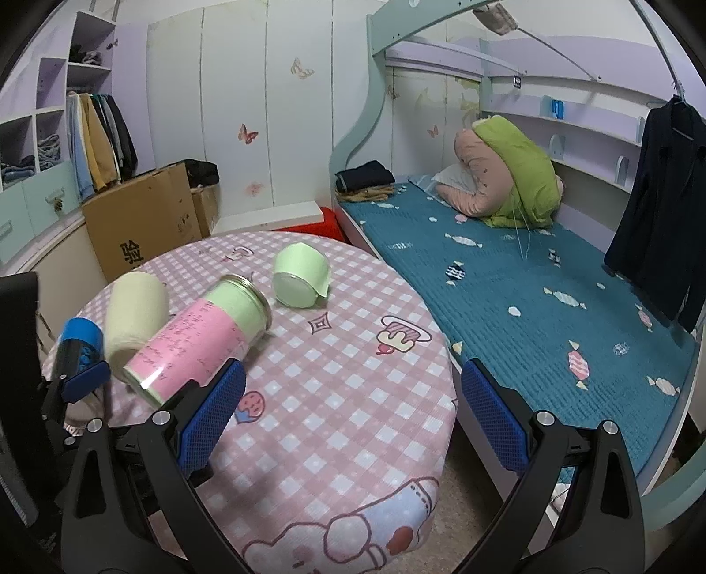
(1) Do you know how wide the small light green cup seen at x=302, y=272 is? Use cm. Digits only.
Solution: 6.2
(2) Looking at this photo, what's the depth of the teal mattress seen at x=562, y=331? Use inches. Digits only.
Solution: 23.2
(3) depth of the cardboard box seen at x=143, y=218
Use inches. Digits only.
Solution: 31.2
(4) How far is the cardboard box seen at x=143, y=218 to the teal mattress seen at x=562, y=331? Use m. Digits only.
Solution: 1.465
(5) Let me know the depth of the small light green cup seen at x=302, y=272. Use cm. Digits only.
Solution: 26.9
